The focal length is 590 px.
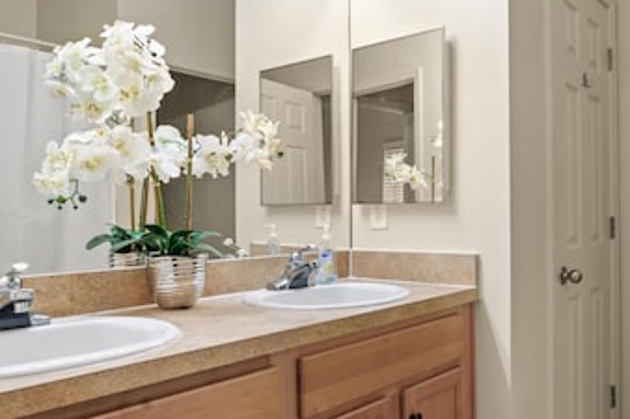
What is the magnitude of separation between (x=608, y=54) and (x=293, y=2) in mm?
1344

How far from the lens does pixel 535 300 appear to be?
1.80 metres

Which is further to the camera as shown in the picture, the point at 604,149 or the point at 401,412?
the point at 604,149

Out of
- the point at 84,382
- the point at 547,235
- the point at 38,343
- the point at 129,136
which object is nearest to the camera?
the point at 84,382

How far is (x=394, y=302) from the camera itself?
1515 mm

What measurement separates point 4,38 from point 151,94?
1.03 feet

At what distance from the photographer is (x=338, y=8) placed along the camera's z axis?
2.20 m

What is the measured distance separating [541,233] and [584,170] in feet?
1.55

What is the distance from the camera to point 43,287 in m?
1.47

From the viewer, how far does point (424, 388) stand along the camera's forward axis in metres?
1.56

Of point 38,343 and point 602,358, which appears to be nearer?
point 38,343

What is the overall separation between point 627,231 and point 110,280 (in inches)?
80.6

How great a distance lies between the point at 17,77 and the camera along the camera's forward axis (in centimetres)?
149

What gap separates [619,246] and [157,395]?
6.94 ft

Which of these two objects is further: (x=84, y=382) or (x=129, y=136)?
(x=129, y=136)

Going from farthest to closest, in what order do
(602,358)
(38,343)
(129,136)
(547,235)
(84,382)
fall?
(602,358) → (547,235) → (129,136) → (38,343) → (84,382)

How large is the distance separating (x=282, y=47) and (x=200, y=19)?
1.05ft

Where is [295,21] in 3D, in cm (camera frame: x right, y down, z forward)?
(-5, -66, 213)

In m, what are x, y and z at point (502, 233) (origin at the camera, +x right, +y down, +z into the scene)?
(0.57, 0.07, 1.70)

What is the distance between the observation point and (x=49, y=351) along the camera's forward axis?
4.35ft

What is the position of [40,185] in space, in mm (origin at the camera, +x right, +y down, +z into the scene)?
(-609, -53, 1487)

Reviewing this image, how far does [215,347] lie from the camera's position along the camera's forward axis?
1.11 m

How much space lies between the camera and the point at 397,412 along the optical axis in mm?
1487
